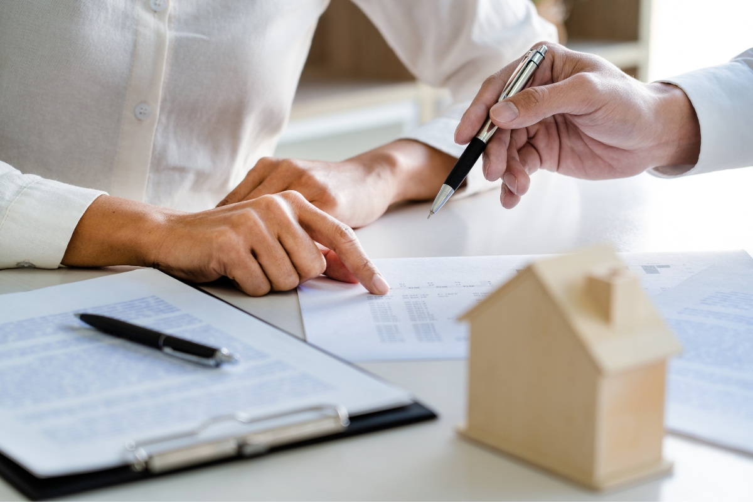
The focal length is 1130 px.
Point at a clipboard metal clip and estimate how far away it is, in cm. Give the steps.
Location: (234, 442)
Endpoints: (128, 459), (346, 415)
Apparent span = sqrt((346 - 128)^2 + (459 - 415)^2) = 222 px
True span ≈ 10.7 cm
Distance = focal length * true span / apparent span = 1130 * 10.7 / 222 = 54.5 cm
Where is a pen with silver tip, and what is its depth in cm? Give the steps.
Location: (487, 128)
Endpoints: (427, 218), (543, 45)
Apparent span = sqrt((543 - 427)^2 + (218 - 45)^2) = 208 px
True span ≈ 15.8 cm
Distance = focal length * true span / apparent span = 1130 * 15.8 / 208 = 85.8 cm
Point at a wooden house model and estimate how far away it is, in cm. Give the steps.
Location: (571, 370)
Endpoints: (539, 261), (607, 487)
Apparent span = sqrt((607 - 539)^2 + (487 - 261)^2) = 236 px
True span ≈ 11.0 cm
Distance = focal length * true span / apparent span = 1130 * 11.0 / 236 = 52.7 cm
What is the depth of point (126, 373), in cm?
60.0
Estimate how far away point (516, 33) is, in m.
1.113
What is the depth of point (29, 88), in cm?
92.8
